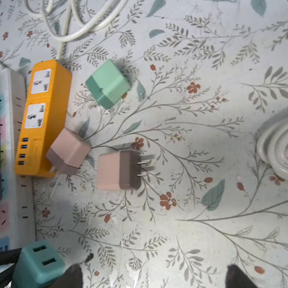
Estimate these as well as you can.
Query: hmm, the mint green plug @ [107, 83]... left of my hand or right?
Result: left
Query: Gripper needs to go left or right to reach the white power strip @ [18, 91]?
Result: left
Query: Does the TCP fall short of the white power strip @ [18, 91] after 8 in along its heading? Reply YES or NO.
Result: YES
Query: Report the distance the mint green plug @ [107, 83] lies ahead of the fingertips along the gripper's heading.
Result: 20.3 cm
